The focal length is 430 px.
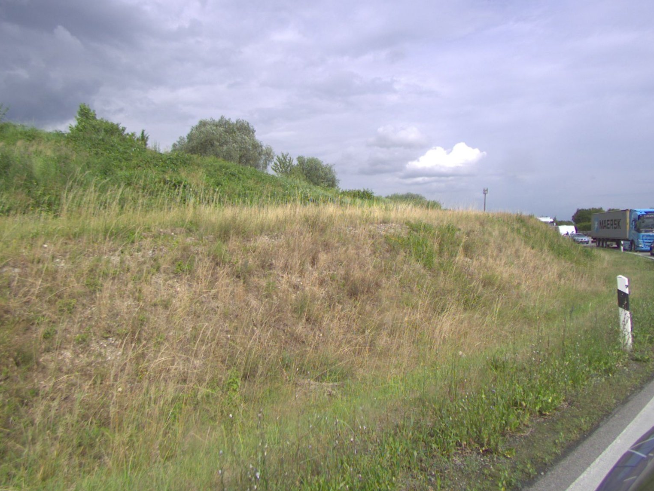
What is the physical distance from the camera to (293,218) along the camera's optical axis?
10.2 metres

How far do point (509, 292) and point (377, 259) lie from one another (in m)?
4.44

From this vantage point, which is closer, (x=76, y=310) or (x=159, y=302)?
(x=76, y=310)

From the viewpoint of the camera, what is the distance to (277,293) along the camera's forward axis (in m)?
7.11

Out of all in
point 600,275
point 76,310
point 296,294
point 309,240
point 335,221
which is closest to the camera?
point 76,310

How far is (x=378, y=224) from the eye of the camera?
12.2 meters

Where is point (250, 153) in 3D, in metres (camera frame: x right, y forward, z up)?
(-12.16, 67.31, 14.19)

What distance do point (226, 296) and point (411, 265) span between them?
532 centimetres

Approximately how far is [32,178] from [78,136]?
959cm

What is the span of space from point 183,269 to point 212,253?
2.22ft

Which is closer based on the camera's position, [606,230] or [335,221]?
[335,221]

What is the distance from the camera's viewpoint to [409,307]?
8664mm

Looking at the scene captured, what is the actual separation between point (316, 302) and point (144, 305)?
9.39 feet

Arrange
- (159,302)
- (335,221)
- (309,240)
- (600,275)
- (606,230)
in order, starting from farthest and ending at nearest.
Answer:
1. (606,230)
2. (600,275)
3. (335,221)
4. (309,240)
5. (159,302)

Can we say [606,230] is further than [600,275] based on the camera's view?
Yes

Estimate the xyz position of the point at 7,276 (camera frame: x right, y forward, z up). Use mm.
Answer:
(-3861, 4912, -359)

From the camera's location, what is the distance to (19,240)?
18.5 feet

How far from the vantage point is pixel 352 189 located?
4519 cm

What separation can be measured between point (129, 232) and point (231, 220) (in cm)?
190

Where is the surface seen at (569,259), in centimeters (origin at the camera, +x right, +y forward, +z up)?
(1083, 1986, -61)

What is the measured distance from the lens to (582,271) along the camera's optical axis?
16983 mm

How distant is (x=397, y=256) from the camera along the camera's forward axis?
10468mm

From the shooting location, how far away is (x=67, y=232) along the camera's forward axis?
6.54 metres
